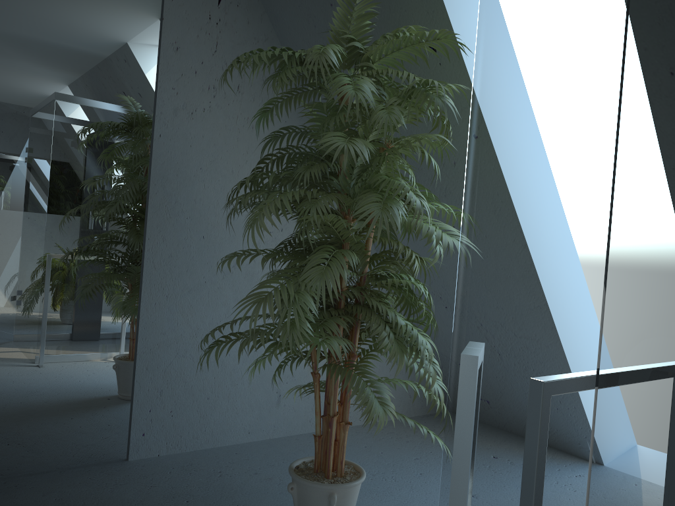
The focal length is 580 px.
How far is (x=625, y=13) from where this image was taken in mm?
444

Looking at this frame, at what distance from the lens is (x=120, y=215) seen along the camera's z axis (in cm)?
268

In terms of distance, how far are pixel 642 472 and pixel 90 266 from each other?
8.39 ft

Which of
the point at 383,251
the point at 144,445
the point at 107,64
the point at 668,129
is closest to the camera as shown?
the point at 668,129

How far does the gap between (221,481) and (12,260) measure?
4.27 feet

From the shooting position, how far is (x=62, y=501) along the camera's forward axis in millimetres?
2296

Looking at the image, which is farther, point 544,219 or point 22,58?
point 22,58

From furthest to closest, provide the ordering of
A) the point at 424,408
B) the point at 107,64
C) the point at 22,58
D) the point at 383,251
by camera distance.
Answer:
the point at 424,408 > the point at 107,64 > the point at 22,58 > the point at 383,251

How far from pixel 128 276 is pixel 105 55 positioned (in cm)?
100

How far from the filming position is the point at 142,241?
108 inches

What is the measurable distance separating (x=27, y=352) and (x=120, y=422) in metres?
0.54

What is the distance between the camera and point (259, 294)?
1.77 m

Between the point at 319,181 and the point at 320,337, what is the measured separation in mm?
530

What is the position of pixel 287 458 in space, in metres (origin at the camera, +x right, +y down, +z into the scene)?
(-0.25, 1.04, 2.94)

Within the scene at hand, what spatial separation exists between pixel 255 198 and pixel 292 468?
0.99 meters

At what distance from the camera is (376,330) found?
76.1 inches

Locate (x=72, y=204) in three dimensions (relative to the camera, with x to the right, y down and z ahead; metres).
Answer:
(-1.16, -0.21, 2.56)

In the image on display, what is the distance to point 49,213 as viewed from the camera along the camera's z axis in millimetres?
2503

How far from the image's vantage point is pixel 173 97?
110 inches

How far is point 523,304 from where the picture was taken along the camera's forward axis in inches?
18.2

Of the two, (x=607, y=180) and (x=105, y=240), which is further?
(x=105, y=240)

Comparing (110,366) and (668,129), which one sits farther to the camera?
(110,366)

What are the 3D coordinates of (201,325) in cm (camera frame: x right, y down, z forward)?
(-68, 36, 294)
